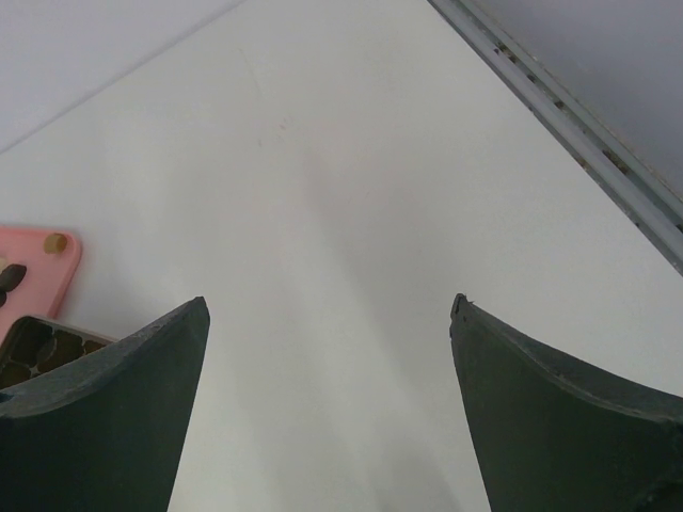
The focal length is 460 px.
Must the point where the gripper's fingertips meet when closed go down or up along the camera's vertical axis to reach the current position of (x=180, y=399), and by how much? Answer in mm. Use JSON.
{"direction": "down", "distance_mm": 21}

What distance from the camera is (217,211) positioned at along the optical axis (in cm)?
49.4

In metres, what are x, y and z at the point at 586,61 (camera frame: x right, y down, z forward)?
(0.225, -0.179, 0.424)

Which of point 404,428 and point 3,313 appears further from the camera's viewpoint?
point 3,313

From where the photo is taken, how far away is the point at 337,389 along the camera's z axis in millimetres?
375

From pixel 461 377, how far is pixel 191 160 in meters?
0.48

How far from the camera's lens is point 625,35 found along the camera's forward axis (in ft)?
1.20

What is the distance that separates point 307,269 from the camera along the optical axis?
0.43 metres

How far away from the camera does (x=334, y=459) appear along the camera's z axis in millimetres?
354

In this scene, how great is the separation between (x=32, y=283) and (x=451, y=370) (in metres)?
0.49

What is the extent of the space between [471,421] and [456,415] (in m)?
0.23

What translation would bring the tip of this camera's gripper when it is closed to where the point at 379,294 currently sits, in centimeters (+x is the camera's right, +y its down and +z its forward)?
(3.7, 1.7, 24.9)

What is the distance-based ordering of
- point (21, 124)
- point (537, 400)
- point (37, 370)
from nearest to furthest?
1. point (537, 400)
2. point (37, 370)
3. point (21, 124)

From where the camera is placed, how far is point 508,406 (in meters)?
0.10

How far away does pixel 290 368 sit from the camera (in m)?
0.40

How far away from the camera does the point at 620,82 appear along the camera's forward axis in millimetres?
399

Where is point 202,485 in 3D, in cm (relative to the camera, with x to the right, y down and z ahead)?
(-11.6, 19.1, 37.7)

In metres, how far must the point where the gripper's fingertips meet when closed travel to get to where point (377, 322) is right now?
0.24

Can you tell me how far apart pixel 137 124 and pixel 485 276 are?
0.48 metres

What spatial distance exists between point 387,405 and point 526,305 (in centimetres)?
13.3

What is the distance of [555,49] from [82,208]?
22.20 inches

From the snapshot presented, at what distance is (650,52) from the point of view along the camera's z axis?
1.155 ft

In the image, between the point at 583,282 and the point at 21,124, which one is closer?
the point at 583,282

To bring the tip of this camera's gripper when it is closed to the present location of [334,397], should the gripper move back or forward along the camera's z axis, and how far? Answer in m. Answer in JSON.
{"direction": "forward", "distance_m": 0.224}

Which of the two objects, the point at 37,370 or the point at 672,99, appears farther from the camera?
the point at 37,370

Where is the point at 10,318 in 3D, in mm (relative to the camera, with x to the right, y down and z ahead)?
(-388, 73, 525)

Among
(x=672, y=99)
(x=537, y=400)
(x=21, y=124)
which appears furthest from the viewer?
(x=21, y=124)
